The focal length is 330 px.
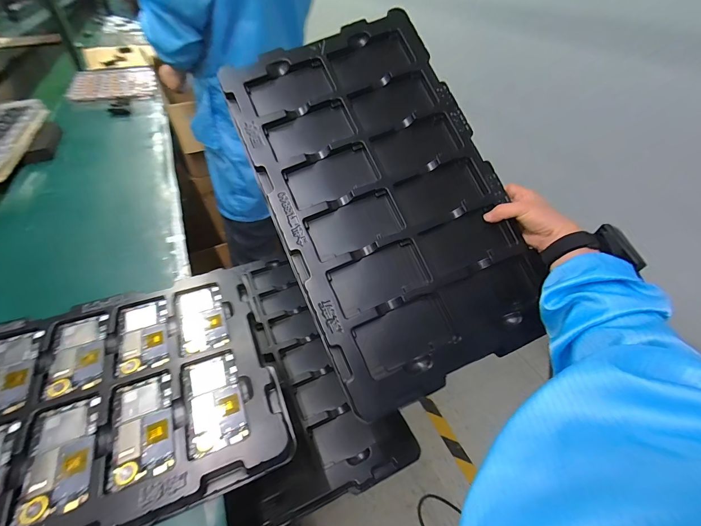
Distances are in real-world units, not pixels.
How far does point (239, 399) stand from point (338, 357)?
0.452ft

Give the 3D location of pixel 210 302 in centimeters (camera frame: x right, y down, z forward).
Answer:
(-23.3, 6.5, 54.4)

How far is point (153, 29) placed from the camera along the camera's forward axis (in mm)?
656

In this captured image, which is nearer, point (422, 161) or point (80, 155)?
point (422, 161)

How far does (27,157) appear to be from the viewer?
849mm

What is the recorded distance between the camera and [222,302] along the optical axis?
0.544 metres

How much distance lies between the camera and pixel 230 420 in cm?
40.5

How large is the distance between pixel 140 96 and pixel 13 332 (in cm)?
118.1

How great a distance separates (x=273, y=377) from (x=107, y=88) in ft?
4.877

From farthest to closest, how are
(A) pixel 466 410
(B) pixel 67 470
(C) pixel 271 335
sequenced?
1. (A) pixel 466 410
2. (C) pixel 271 335
3. (B) pixel 67 470

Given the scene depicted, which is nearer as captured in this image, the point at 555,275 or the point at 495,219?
the point at 555,275

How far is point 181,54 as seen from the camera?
697mm

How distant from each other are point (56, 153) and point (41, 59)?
171.7 centimetres

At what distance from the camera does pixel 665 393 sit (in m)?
0.227

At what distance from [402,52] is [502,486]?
1.928 feet

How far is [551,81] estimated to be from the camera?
2.949 feet

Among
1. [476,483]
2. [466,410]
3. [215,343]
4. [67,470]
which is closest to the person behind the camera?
[476,483]

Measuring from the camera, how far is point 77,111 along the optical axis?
1.133m

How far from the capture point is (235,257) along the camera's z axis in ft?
3.641

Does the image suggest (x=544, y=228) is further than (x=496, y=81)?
No

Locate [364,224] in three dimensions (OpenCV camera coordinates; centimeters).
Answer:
(2.1, -5.8, 50.6)

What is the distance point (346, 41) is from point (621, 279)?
51.3 centimetres

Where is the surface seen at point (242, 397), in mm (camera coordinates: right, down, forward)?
(-140, 175, 426)
